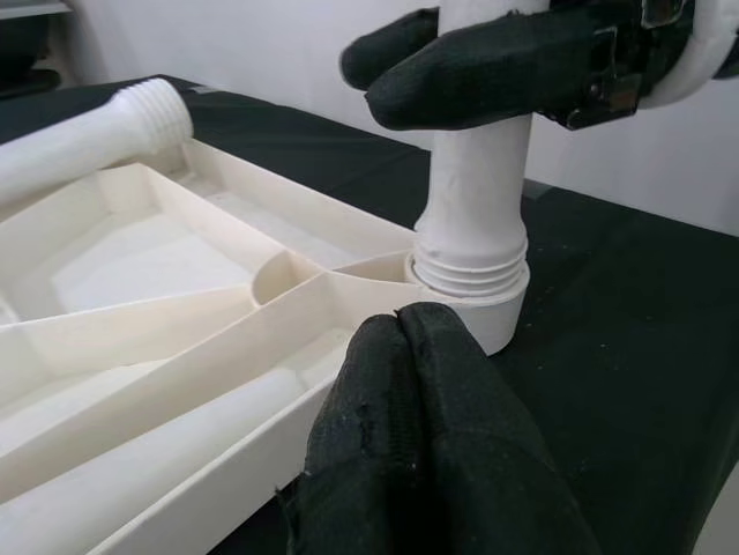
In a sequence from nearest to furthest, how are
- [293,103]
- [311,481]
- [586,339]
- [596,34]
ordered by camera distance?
1. [311,481]
2. [596,34]
3. [586,339]
4. [293,103]

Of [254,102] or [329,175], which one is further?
[254,102]

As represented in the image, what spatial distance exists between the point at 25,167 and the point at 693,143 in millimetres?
439

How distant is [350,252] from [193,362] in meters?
0.128

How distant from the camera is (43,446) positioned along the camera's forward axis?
15.2 centimetres

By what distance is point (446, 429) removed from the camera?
61 mm

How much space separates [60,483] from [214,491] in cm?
4.6

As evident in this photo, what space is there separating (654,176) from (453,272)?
227mm

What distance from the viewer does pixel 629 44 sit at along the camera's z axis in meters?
0.126

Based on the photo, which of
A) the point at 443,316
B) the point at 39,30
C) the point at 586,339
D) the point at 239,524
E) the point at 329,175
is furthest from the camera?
the point at 39,30

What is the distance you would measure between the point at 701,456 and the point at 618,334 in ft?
0.216

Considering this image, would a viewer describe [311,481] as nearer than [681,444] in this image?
Yes

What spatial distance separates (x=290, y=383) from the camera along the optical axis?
17.4cm

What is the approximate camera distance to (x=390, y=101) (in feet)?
0.414

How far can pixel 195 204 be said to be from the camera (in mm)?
299

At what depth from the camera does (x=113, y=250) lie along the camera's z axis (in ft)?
0.967

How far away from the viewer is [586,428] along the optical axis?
7.54 inches

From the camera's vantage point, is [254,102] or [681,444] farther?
[254,102]

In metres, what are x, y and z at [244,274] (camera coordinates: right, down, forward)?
(-0.074, -0.001, 0.268)

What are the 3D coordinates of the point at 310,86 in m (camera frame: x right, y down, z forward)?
(-0.075, -0.222, 0.549)

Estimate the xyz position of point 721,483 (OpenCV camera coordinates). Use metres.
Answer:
(0.129, 0.077, 0.175)

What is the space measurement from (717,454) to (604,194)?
231 mm

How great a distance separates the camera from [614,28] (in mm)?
123
